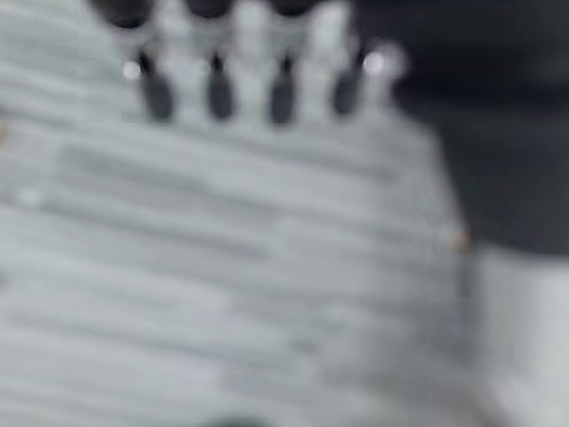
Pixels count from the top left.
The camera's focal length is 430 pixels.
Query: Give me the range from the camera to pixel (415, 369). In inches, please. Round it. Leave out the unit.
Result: 23
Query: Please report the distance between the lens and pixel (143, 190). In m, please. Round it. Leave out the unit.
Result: 0.66
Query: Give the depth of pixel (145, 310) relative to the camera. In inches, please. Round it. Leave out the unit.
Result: 22
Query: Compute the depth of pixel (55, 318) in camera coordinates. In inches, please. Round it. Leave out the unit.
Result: 21
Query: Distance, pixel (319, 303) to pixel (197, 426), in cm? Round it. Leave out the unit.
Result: 23
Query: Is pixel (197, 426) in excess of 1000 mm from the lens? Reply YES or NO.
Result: NO
